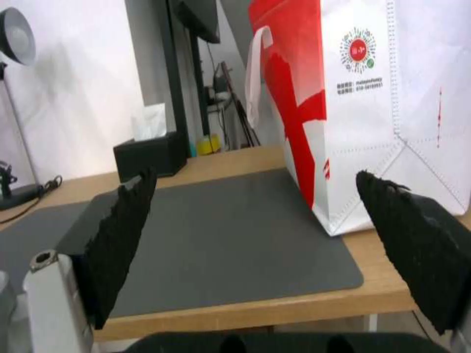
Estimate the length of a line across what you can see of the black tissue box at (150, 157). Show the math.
True size ≈ 23.1 cm
Endpoints: (116, 164), (186, 151)
Size in pixels = √((186 − 116)² + (164 − 151)²) = 71 px
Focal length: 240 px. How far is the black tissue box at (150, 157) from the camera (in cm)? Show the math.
Depth = focal length × true size ÷ size in pixels = 240 × 23.1 ÷ 71 = 78.1 cm
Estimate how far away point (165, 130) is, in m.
0.812
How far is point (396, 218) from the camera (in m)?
0.095
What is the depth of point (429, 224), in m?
0.081
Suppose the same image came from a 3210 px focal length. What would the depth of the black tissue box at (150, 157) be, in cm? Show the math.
Depth = focal length × true size ÷ size in pixels = 3210 × 23.1 ÷ 71 = 1044.4 cm
